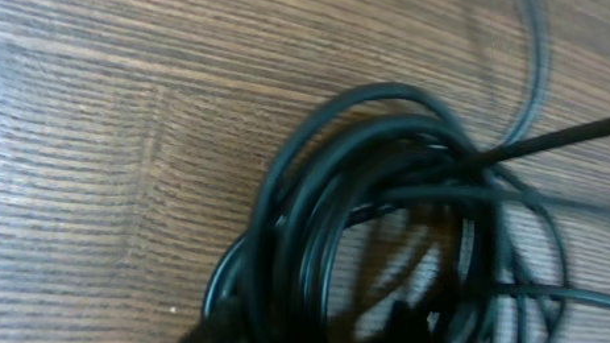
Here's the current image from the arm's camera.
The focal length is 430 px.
### Determine whether the spot at pixel 416,54 is positioned at a distance of less than 6 cm from the camera.
a: Yes
b: No
b

### How distant is the spot at pixel 61,29 from the spot at pixel 44,217?
a: 7.0 cm
b: 4.4 cm
b

### The spot at pixel 502,161 nearer to the lens than the spot at pixel 61,29?
a: Yes
b: No
b

### I'd like the distance from the camera to the spot at pixel 196,119.
a: 116.9 cm
b: 24.3 cm
c: 11.1 cm
d: 53.3 cm
c

### Let me know whether the spot at pixel 210,272 is farther from the camera than 5.9 cm.
a: Yes
b: No
a

### Which one is closer to the lens, the spot at pixel 480,31 or the spot at pixel 44,217, in this image?
a: the spot at pixel 480,31
b: the spot at pixel 44,217
b

